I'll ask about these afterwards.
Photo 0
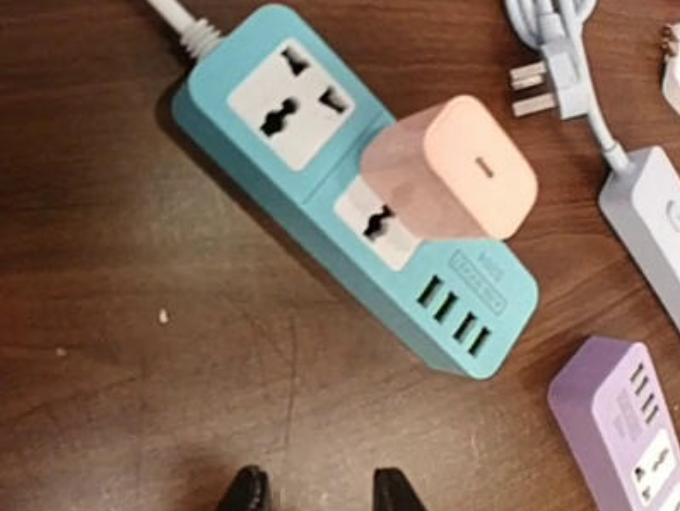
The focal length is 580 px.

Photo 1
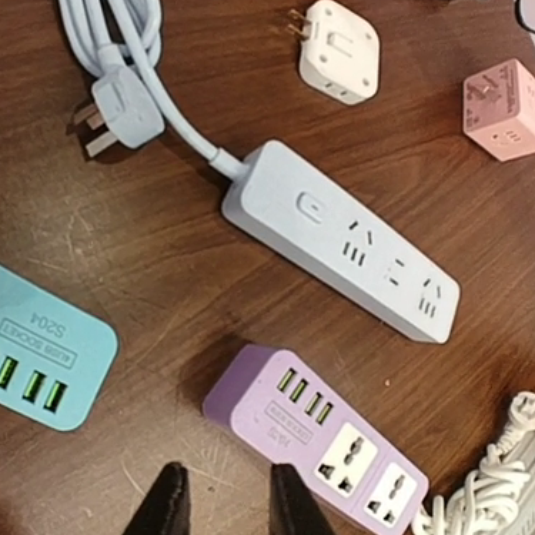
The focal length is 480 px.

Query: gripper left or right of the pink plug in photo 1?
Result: left
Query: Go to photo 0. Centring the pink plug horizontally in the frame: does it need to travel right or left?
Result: left
